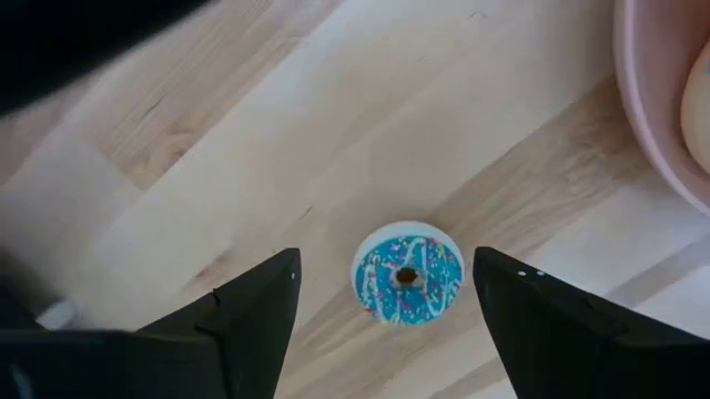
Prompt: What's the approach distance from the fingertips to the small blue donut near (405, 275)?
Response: Ignoring sideways offset, the small blue donut near (405, 275) is ahead of the fingertips along the approach axis by 38 millimetres.

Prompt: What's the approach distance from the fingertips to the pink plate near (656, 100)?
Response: Ignoring sideways offset, the pink plate near (656, 100) is ahead of the fingertips along the approach axis by 39 millimetres.

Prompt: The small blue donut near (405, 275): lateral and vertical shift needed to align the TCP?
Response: Lining up the fingers on the small blue donut near (405, 275) means moving them 10 millimetres right and 26 millimetres down.

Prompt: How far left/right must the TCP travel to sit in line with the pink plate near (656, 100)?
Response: Lining my fingers up with the pink plate near (656, 100) takes a sideways move of 99 millimetres right.

